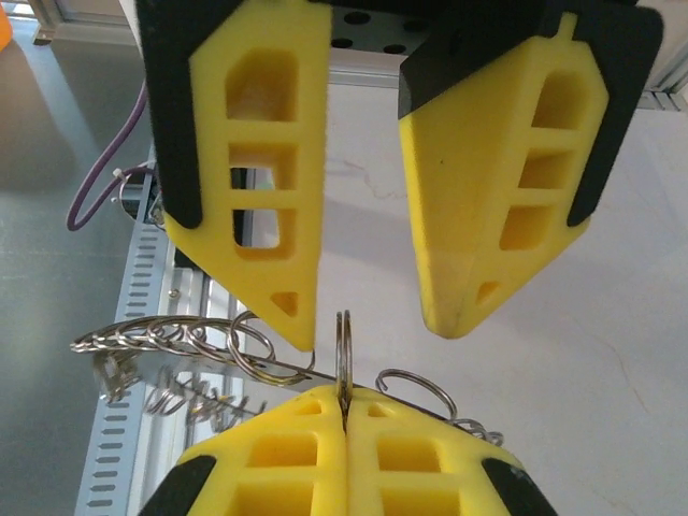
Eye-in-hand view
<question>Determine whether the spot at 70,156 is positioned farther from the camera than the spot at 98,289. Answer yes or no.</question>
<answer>yes</answer>
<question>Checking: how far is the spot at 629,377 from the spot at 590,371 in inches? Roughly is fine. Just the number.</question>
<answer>2</answer>
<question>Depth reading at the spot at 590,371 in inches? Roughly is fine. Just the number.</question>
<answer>18</answer>
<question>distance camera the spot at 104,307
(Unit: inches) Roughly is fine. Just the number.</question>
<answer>16</answer>
